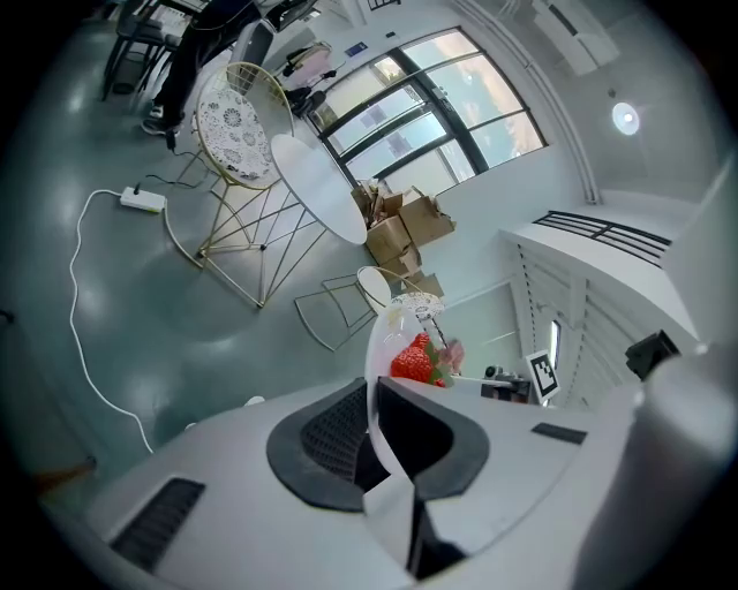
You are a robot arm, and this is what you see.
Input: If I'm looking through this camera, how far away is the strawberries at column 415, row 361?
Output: roughly 143 mm
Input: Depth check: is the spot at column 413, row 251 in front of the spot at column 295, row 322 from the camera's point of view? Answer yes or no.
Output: no
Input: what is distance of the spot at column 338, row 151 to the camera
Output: roughly 3213 mm
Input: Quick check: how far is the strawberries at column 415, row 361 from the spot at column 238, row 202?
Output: roughly 1380 mm
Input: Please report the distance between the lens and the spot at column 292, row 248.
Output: roughly 1255 mm
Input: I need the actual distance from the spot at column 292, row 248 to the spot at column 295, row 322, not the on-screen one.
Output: roughly 592 mm
